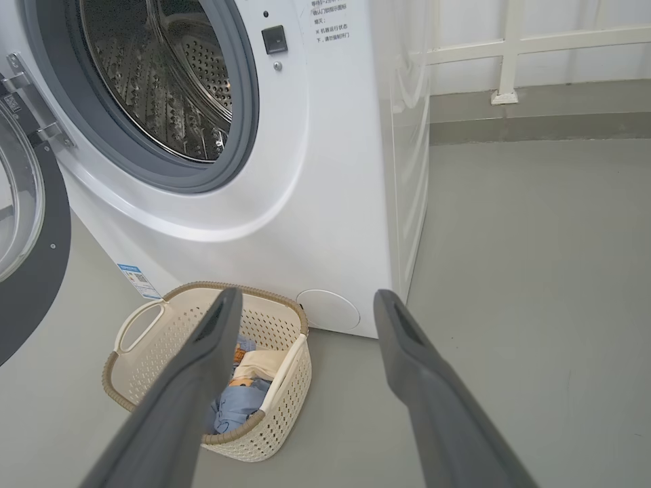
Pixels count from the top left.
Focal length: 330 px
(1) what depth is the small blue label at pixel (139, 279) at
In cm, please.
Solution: 64.8 cm
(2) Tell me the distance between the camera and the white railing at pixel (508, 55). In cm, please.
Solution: 88.8 cm
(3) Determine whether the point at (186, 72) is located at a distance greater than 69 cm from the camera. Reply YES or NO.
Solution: NO
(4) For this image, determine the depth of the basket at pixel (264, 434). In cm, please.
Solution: 36.9 cm
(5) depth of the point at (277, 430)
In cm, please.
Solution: 39.2 cm
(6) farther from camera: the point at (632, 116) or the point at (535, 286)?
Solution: the point at (632, 116)
